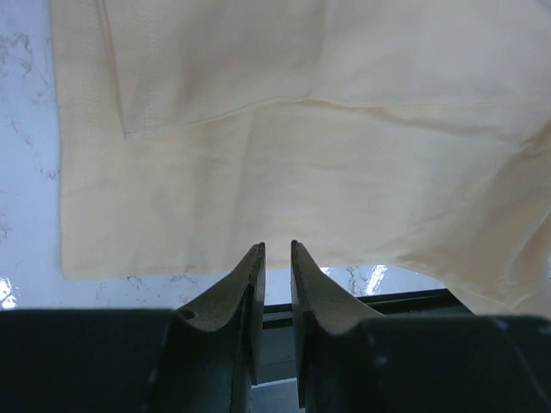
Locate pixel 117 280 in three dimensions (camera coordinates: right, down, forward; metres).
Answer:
(-0.134, 0.060, 0.276)

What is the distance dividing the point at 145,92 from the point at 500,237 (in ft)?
1.272

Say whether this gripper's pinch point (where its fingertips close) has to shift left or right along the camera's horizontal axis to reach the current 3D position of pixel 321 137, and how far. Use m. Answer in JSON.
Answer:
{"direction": "right", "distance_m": 0.032}

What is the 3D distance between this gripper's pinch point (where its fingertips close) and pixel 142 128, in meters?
0.102

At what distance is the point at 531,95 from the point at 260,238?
25.2 cm

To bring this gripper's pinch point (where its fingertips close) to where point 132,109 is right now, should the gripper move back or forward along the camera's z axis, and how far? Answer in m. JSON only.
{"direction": "forward", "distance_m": 0.032}

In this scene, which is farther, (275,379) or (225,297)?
(275,379)

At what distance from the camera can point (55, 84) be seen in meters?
0.182

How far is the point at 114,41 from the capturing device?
0.177 m

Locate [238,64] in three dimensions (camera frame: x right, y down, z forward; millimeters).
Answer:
(-25, -85, 200)

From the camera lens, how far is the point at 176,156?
0.224m

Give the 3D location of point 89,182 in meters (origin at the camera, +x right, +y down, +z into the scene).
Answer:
(-0.125, -0.016, 0.220)

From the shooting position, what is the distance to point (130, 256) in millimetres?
265

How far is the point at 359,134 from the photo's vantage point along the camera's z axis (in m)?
0.252

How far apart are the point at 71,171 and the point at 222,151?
0.096 meters

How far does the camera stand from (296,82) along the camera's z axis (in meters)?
0.215

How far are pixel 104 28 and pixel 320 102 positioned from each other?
133mm

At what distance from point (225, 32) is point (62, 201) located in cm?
15.3

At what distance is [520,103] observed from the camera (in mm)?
274

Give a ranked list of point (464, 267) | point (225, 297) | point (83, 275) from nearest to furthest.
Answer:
point (225, 297), point (83, 275), point (464, 267)

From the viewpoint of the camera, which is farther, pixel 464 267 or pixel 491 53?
pixel 464 267

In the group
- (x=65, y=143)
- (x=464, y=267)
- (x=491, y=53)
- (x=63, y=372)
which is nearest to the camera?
(x=63, y=372)

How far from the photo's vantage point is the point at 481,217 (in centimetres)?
35.9

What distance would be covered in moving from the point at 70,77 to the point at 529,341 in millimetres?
220

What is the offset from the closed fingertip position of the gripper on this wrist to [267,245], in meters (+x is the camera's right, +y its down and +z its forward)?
(-0.010, 0.015, 0.149)

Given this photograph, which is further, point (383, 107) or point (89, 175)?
point (383, 107)

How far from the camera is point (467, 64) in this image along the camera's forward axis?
0.238 meters
